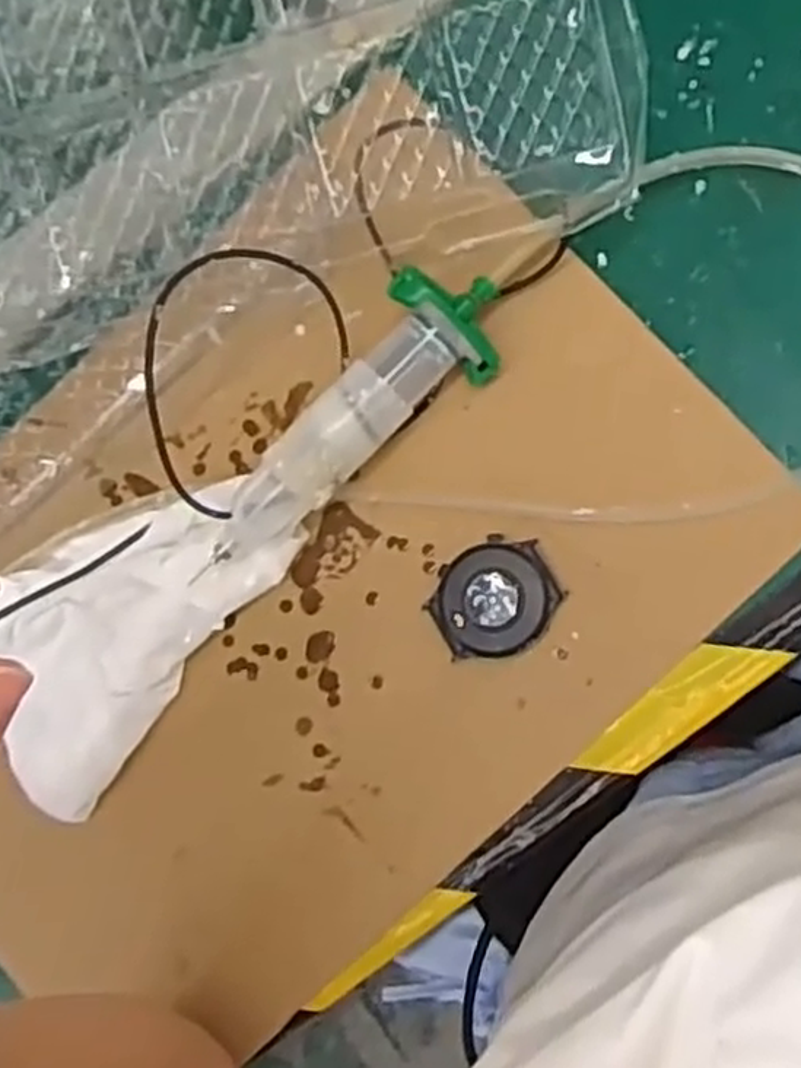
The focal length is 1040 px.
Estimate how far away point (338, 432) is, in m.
0.387
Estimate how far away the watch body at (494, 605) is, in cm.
40.5
